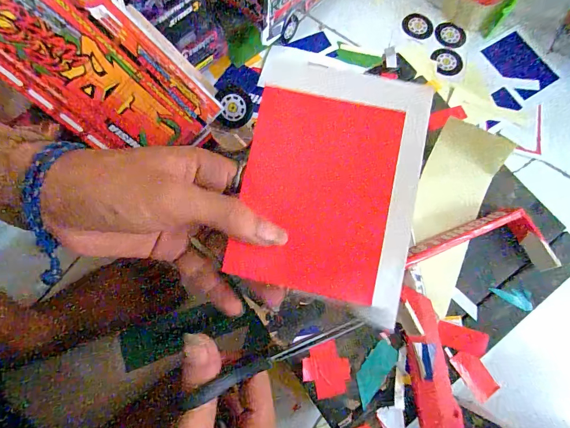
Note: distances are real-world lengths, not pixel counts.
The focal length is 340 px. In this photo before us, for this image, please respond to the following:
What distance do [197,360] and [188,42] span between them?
1.536 feet

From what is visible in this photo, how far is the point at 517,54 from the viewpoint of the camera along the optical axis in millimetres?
607

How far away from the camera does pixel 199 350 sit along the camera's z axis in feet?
0.62

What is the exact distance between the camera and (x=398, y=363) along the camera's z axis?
10.86 inches

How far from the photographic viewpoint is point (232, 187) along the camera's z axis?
0.728ft

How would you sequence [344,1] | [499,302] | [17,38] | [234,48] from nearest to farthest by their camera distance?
[499,302], [17,38], [234,48], [344,1]

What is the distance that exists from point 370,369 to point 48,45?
1.388 ft

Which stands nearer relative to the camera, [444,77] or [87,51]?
[87,51]

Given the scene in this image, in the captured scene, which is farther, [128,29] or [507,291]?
[128,29]

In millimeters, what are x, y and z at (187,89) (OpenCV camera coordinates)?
(-108, -138, 382)

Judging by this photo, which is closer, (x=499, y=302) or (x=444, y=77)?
(x=499, y=302)

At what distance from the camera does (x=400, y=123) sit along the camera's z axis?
21.3 centimetres

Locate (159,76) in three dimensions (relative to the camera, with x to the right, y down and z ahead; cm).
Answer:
(-13.5, -14.8, 37.1)

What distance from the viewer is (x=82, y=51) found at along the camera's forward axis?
0.35 metres

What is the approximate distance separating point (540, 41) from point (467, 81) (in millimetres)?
142

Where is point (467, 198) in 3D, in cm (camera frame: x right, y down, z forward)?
(17.0, -1.4, 32.1)

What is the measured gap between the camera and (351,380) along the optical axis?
27.4 centimetres

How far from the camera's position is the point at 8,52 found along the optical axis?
13.10 inches

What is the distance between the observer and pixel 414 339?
27.6cm

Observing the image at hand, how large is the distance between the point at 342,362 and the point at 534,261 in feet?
0.62

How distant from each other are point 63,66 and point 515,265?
47.0cm

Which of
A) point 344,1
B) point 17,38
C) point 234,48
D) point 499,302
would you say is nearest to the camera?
point 499,302

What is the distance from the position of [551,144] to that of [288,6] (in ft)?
1.56
